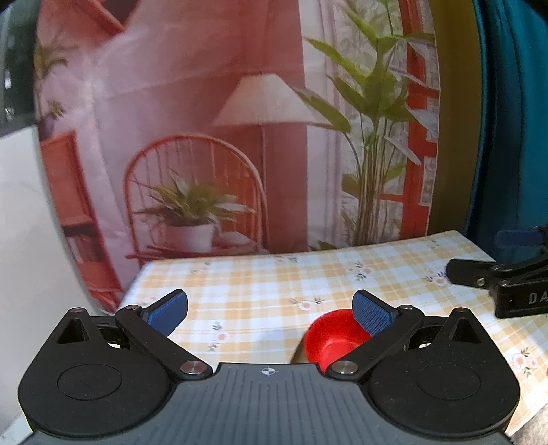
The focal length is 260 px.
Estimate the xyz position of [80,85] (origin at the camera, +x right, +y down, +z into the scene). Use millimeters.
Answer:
(-556, -432, 508)

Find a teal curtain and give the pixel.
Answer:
[510,119]

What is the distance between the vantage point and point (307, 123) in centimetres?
59.5

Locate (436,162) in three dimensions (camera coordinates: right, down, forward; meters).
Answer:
(0.504, -0.208, 0.627)

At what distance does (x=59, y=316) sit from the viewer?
79.9cm

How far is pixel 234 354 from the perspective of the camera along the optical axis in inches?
15.32

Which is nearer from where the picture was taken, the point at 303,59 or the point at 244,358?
the point at 244,358

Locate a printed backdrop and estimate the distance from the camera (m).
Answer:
(240, 137), 0.609 m

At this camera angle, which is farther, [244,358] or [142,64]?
[142,64]

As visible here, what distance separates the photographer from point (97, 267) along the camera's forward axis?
2.573ft

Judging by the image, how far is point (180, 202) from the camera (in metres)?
0.685

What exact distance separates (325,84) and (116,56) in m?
0.575

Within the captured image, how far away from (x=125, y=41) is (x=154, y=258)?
0.677 metres

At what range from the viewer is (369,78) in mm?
536

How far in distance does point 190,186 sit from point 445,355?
26.92 inches

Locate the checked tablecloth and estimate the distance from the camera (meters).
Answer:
[260,290], 0.537 meters

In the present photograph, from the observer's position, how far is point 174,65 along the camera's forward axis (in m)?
0.517

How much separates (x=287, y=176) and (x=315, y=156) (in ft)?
0.297

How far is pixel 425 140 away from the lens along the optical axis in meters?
0.600

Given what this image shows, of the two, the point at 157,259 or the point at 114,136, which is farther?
the point at 157,259
